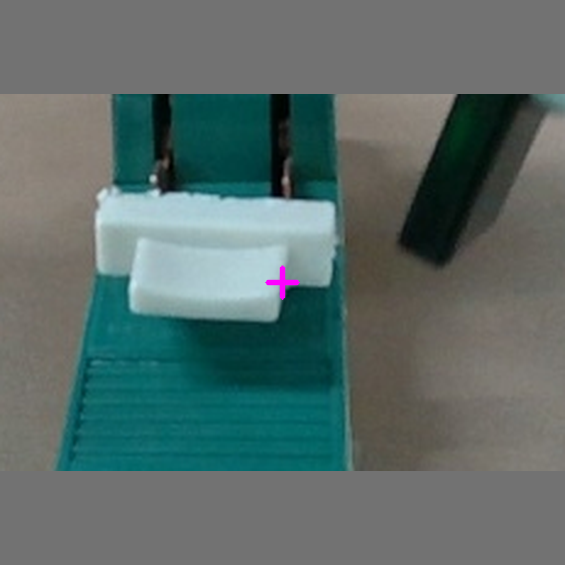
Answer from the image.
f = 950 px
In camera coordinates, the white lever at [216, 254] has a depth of 14.4 centimeters.
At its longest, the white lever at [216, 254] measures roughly 3.6 centimeters.
